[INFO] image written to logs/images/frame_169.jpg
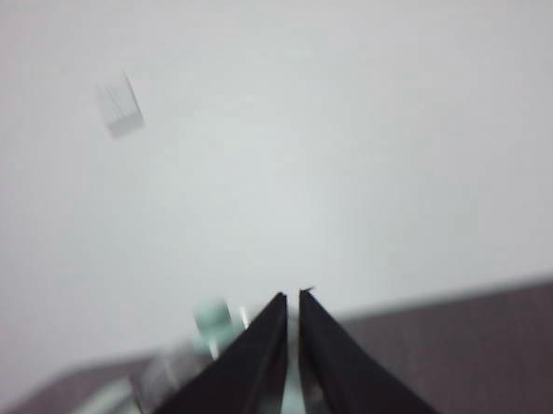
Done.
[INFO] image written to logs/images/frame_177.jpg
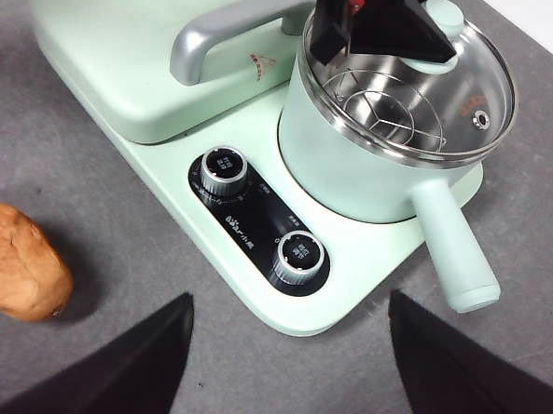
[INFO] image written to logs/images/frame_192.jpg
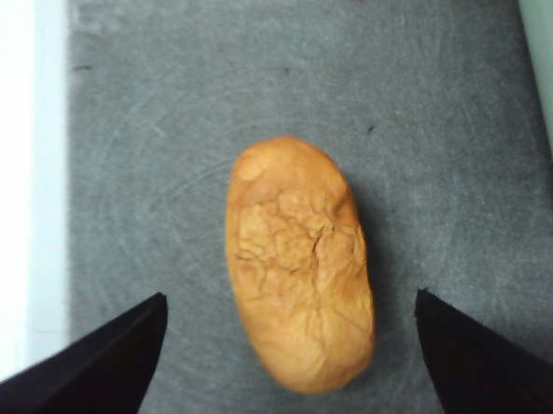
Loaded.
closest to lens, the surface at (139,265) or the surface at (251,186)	The surface at (251,186)
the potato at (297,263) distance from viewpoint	14.4 cm
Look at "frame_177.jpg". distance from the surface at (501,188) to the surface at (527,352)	17.2 cm
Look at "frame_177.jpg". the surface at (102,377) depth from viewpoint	8.0 cm
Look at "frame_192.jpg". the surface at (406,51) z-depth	20.5 cm
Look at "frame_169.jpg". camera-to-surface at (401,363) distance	54.4 cm
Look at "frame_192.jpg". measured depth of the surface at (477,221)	18.7 cm
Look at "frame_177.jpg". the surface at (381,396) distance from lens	32.2 cm
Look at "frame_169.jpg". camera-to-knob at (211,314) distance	37.6 cm
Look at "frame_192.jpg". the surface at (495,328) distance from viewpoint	17.7 cm
